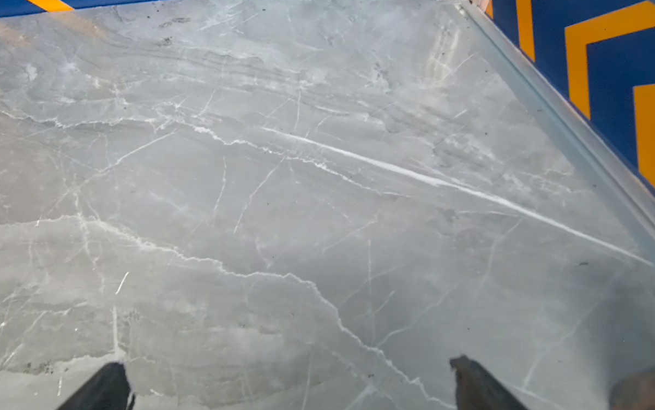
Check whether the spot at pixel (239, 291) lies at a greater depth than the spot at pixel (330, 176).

No.

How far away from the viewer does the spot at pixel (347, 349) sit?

177 millimetres.

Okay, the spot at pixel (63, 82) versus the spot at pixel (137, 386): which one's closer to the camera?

The spot at pixel (137, 386).

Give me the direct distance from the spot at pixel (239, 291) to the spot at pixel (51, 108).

208 millimetres.

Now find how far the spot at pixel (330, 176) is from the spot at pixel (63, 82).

233 millimetres.

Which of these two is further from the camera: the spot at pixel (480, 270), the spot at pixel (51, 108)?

The spot at pixel (51, 108).

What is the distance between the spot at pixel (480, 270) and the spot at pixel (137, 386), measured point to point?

174 millimetres.

